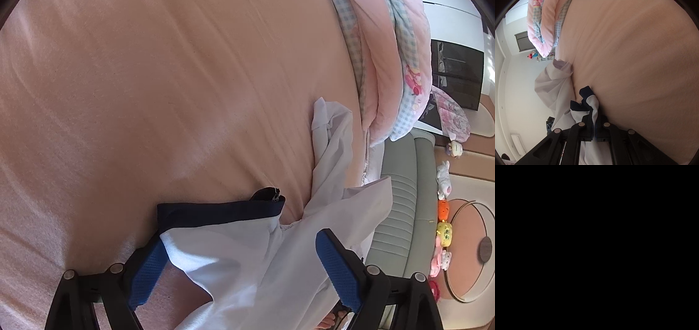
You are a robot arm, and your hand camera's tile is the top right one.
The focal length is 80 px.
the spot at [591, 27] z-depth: 9.9 cm
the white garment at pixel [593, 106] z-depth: 10.3 cm
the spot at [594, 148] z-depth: 8.1 cm
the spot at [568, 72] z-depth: 19.8 cm
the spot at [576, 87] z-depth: 20.2 cm
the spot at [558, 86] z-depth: 19.4 cm
